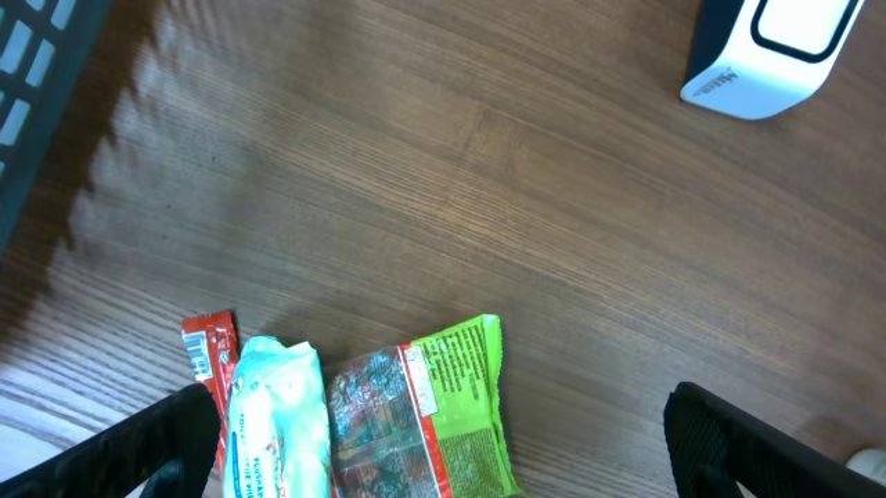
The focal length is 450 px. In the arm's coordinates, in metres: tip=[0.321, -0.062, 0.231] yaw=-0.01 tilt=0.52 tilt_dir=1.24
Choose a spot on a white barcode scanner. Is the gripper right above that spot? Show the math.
White barcode scanner: pixel (767, 43)
Spot straight below the gripper: (384, 304)
Gap right in the picture ≈ 0.267 m
Gap up in the picture ≈ 0.194 m
Picture right, in the arm's axes = (cos(yaw), sin(yaw)) = (cos(-0.01), sin(-0.01)) = (1.000, -0.010)
Picture up, in the arm's axes = (-sin(yaw), cos(yaw)) = (0.010, 1.000)
Move = gap right × picture right + gap up × picture up = 0.267 × (1.000, -0.010) + 0.194 × (0.010, 1.000) = (0.269, 0.191) m
Target = tip + move = (0.321, -0.062) + (0.269, 0.191) = (0.590, 0.129) m
Distance to move = √(0.269² + 0.191²) = 0.330 m
Lined up (within 0.02 m)? 0.330 ≥ 0.02, so no
